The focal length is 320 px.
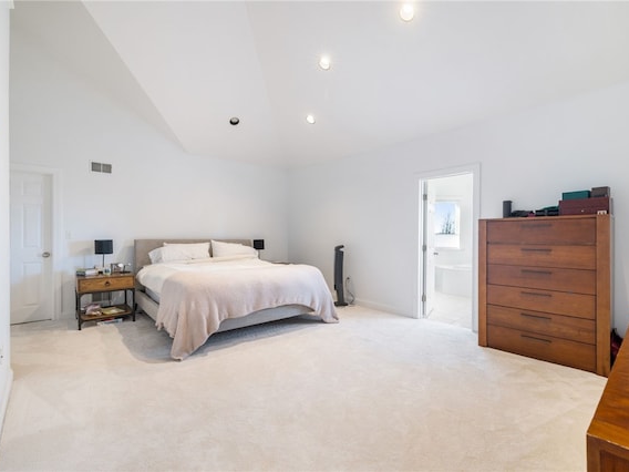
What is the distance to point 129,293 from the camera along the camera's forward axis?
4952 millimetres

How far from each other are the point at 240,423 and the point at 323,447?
1.78ft

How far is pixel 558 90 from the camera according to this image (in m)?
2.93

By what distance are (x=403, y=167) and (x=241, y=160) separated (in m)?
3.09

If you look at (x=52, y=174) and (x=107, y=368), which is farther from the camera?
(x=52, y=174)

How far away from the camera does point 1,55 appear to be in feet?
7.32

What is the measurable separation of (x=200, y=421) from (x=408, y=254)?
10.6ft

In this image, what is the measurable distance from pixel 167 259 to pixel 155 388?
2.61 metres

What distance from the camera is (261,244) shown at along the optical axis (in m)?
6.02

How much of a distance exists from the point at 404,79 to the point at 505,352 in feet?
9.76

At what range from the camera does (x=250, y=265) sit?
181 inches

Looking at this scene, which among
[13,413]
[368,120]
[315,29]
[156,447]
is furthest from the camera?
[368,120]

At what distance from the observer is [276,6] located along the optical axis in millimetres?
3316

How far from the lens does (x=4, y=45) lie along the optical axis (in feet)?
7.90

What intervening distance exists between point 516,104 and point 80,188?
217 inches

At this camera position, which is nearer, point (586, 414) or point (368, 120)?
point (586, 414)

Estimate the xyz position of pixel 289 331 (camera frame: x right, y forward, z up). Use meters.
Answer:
(-0.29, 3.79, -1.13)

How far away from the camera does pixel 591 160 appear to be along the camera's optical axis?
2830 mm

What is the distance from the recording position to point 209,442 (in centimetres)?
180

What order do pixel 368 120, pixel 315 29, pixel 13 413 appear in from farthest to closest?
1. pixel 368 120
2. pixel 315 29
3. pixel 13 413

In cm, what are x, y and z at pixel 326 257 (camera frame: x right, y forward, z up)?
(22, 581, -39)

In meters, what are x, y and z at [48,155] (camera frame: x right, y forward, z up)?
(-3.48, 4.33, 1.05)
